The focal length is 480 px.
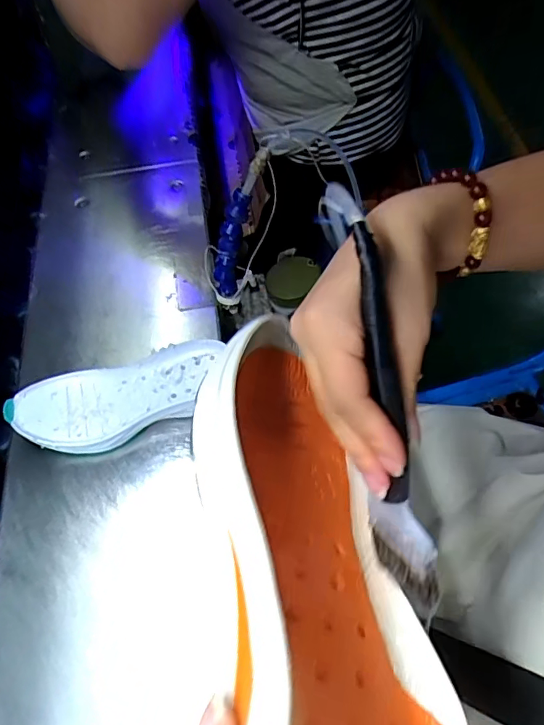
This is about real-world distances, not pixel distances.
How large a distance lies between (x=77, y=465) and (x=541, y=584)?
397mm

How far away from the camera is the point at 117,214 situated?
616 mm

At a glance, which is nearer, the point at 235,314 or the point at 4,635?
the point at 4,635

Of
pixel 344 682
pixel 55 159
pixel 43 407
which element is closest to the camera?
pixel 344 682

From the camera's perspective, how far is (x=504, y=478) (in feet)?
1.16

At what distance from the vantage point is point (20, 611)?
40.5 cm

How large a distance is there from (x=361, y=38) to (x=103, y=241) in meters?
0.43

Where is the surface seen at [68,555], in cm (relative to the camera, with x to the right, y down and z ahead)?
(-18.2, 17.2, 43.1)

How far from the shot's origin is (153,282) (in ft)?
1.88

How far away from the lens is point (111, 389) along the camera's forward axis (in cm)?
48.8

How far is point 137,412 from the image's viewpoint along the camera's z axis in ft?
1.55

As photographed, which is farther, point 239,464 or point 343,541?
point 343,541

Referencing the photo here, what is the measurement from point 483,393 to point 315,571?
432 mm

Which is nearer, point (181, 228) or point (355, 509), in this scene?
point (355, 509)

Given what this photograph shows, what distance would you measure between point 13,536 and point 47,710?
5.63 inches

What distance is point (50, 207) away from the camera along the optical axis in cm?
62.7

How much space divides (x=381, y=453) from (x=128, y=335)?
1.293ft

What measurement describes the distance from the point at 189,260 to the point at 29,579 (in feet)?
1.21

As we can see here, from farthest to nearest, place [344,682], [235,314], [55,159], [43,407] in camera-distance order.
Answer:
[55,159] → [235,314] → [43,407] → [344,682]

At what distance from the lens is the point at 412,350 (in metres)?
0.21

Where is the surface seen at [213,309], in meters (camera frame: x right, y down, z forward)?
(-0.067, -0.061, 0.549)

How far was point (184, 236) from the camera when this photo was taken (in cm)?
61.2

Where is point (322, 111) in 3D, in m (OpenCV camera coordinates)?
(0.074, -0.364, 0.700)
